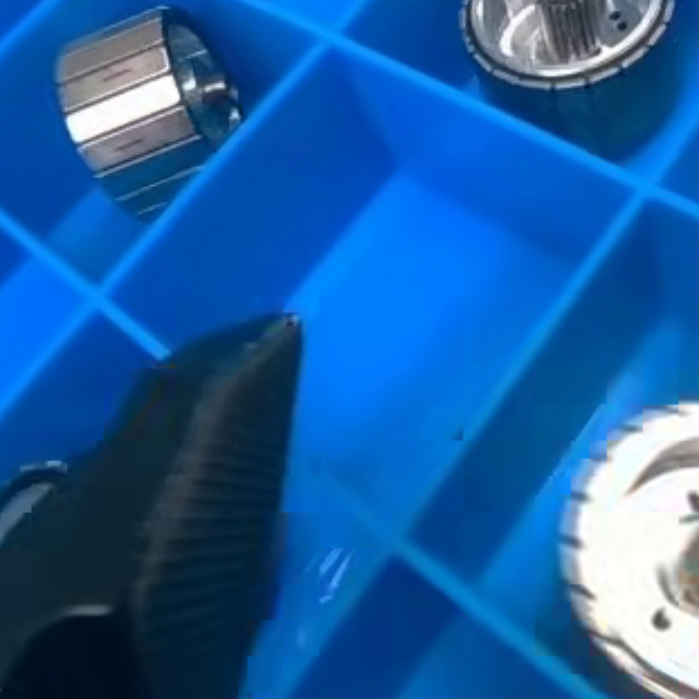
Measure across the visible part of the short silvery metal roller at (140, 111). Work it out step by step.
Actual size: about 2.9 cm
Edges: (79, 152), (216, 61)
Apparent size = sqrt((216 - 79)^2 + (152 - 61)^2) = 164 px
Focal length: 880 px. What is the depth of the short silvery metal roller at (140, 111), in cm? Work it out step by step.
Depth = focal length * actual size / apparent size = 880 * 2.9 / 164 = 15.6 cm
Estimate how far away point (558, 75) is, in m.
0.14
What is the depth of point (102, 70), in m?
0.15
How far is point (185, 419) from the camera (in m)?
0.07
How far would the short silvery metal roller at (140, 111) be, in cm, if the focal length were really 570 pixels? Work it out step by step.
Depth = focal length * actual size / apparent size = 570 * 2.9 / 164 = 10.1 cm
